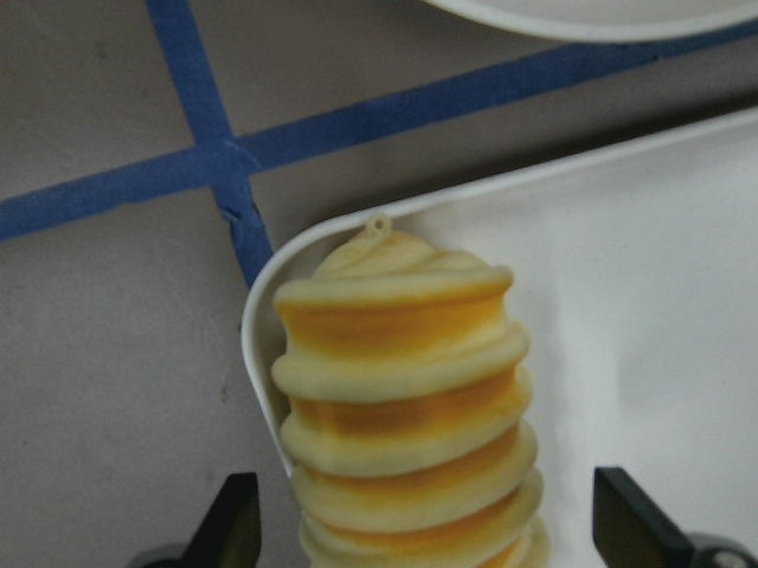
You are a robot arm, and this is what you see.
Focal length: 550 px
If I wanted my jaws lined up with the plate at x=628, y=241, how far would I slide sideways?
58 mm to the right
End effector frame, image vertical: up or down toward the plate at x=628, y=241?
Up
